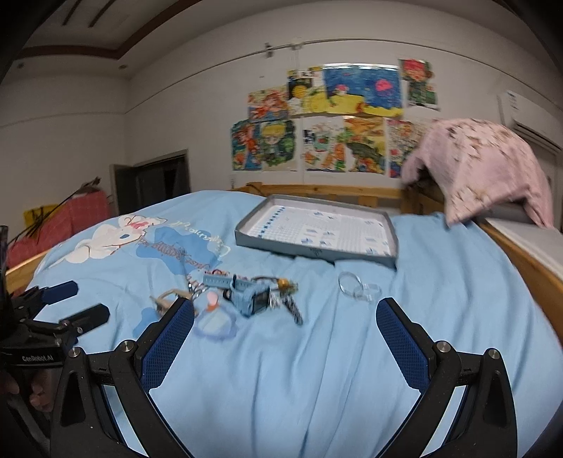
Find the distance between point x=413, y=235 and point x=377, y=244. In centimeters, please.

Somewhere around 9.8 cm.

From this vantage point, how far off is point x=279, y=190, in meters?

Estimated at 1.427 m.

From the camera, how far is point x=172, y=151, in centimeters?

Maybe 170.2 cm.

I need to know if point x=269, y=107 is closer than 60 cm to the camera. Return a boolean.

False

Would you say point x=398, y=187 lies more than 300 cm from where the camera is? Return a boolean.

False

